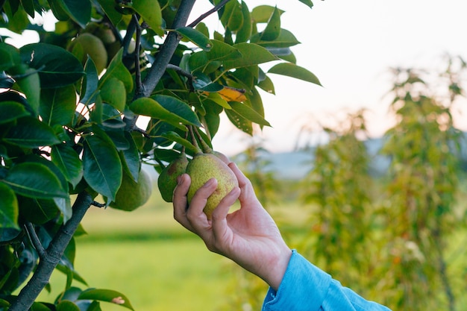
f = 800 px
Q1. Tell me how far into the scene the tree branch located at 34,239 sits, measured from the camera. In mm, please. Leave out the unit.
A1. 1106

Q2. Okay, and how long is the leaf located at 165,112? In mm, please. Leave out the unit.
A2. 90

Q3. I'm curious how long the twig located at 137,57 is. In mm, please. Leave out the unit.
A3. 107

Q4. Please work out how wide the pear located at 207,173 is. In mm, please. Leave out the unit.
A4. 66

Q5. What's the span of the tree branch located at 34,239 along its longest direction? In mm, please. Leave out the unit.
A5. 54

